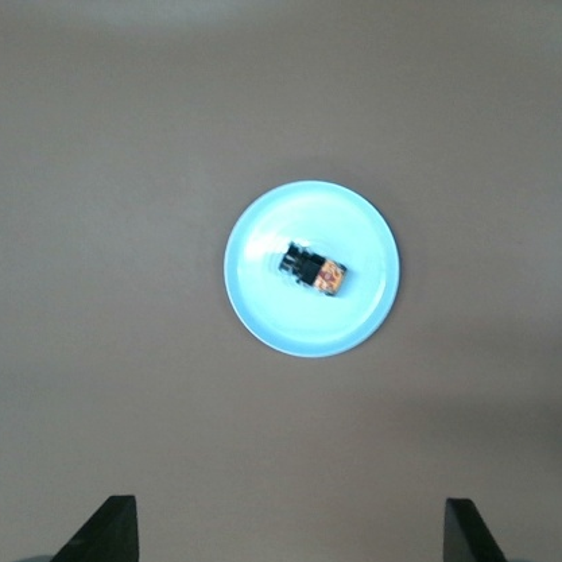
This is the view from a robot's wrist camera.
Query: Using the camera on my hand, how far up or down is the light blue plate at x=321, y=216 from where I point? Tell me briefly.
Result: Looks like 148 mm up.
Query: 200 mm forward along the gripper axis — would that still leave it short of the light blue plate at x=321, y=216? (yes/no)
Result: Yes.
